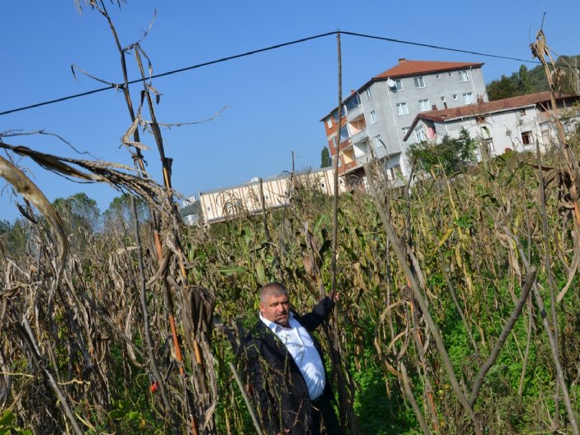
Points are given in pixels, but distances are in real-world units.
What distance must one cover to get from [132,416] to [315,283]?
1622 millimetres

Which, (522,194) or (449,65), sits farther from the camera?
(449,65)

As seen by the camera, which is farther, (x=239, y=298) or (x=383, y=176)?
(x=239, y=298)

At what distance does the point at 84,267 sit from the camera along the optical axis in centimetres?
993

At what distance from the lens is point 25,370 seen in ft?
11.9

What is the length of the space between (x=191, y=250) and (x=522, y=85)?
60.1m

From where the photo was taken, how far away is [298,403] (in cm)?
399

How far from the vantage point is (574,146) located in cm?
547

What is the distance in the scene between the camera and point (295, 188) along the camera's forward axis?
5500 mm

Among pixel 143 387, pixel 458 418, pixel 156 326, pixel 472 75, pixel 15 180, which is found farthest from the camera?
pixel 472 75

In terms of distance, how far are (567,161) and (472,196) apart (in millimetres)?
5029

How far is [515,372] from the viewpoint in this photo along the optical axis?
16.2 ft

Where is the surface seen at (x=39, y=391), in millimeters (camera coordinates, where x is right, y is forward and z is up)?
(-1453, 3863, -1008)

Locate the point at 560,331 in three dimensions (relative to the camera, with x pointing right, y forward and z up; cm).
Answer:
(195, 471, -82)

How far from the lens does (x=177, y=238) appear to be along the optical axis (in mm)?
2383

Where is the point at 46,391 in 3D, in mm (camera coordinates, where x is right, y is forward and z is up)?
(-1499, 4092, -1073)

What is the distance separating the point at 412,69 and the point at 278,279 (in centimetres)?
5714

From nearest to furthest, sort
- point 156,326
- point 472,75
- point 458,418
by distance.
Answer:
1. point 458,418
2. point 156,326
3. point 472,75

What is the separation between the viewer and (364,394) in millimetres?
5540

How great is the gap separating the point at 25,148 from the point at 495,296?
5.64 metres

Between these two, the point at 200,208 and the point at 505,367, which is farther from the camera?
the point at 200,208

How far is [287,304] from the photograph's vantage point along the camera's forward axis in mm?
4173

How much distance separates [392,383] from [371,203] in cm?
292
